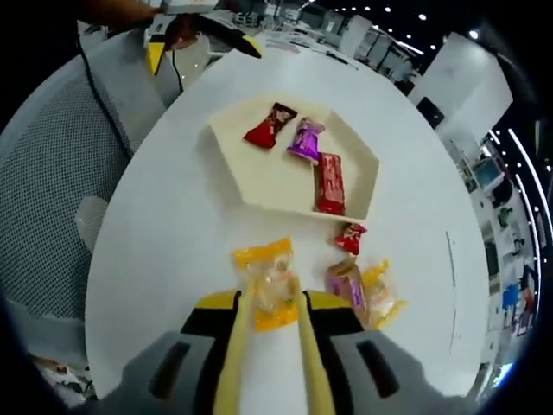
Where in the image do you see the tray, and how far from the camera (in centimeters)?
[260,173], 18.9 centimeters

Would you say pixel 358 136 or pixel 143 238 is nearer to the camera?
pixel 143 238

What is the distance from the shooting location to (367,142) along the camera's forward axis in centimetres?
29.5

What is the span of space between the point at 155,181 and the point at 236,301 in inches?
5.86

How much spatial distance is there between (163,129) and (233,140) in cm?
10.3

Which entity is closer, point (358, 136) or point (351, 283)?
point (351, 283)

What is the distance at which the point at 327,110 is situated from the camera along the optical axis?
248mm

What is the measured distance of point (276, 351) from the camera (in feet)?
0.396

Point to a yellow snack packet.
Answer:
(267,294)

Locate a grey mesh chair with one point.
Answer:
(60, 199)

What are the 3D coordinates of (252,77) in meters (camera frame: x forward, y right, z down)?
(0.307, -0.043, -0.287)

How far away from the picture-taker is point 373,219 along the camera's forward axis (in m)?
0.210

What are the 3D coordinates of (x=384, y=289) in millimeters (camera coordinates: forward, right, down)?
(149, 114, 79)

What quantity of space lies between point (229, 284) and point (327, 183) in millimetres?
141

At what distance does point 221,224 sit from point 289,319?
0.339 ft

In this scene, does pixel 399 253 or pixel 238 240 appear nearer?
pixel 238 240

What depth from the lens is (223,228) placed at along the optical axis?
0.520 feet

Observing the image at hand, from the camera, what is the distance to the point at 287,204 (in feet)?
0.587

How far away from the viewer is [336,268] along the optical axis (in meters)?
0.152

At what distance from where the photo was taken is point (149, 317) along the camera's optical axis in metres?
0.106
